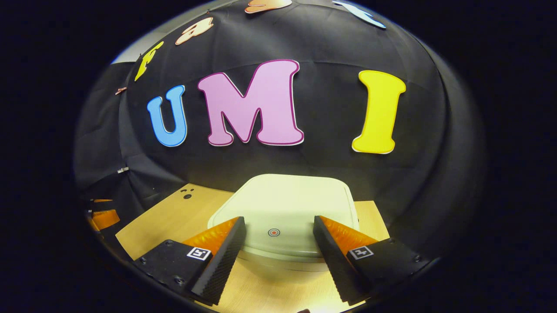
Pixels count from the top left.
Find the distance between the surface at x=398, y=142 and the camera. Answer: From the viewpoint of this photo, the surface at x=398, y=142 is 331 mm away.
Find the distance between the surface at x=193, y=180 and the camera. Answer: From the viewpoint of this photo, the surface at x=193, y=180 is 722 mm away.
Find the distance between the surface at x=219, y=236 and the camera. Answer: From the viewpoint of this photo, the surface at x=219, y=236 is 96 mm away.
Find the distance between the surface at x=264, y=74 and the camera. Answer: From the viewpoint of this photo, the surface at x=264, y=74 is 331 mm away.
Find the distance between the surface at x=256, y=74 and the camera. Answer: From the viewpoint of this photo, the surface at x=256, y=74 is 335 mm away.
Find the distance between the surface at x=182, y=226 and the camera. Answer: From the viewpoint of this photo, the surface at x=182, y=226 is 433 mm away.
